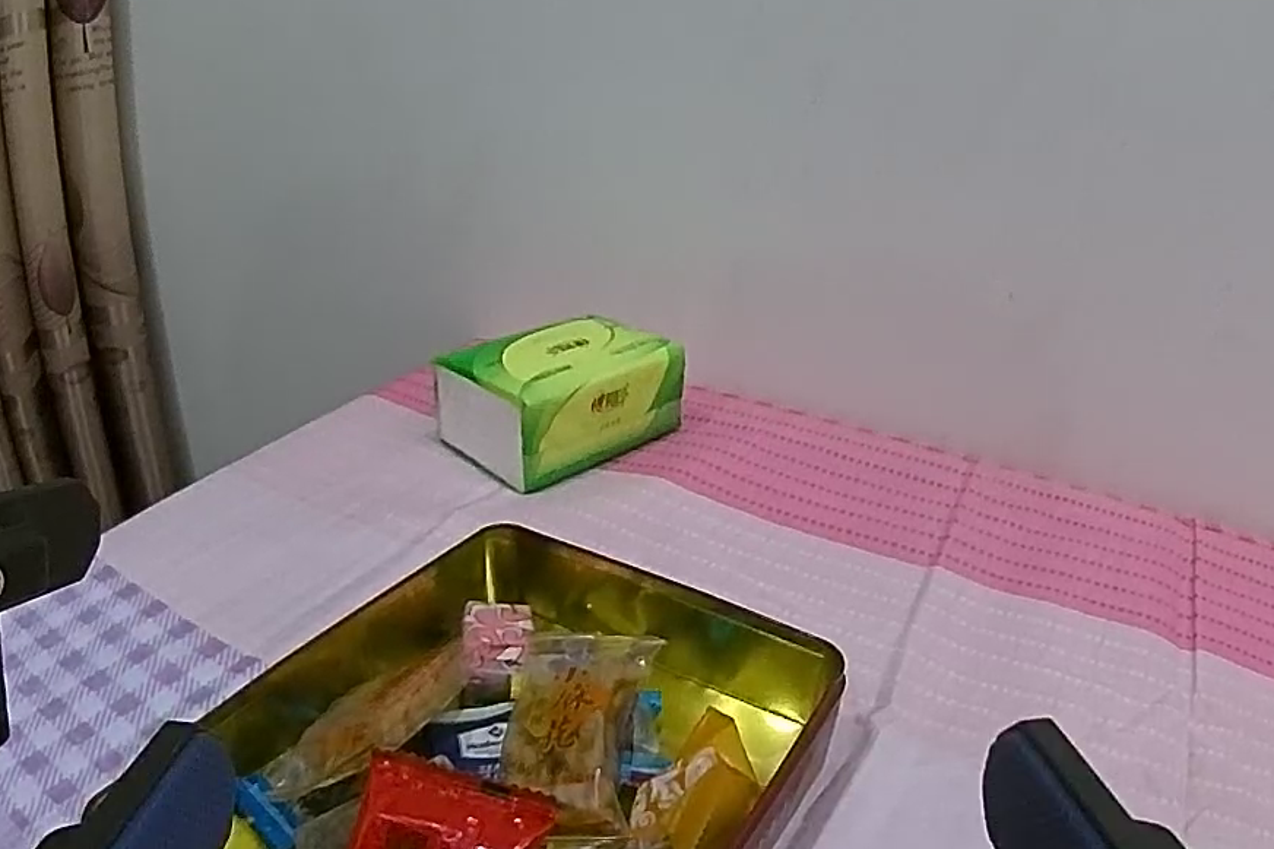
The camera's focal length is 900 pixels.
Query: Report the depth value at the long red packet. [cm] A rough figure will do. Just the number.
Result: 25
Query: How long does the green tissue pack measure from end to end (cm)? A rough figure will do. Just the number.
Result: 16
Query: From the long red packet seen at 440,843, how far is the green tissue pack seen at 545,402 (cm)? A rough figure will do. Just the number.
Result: 30
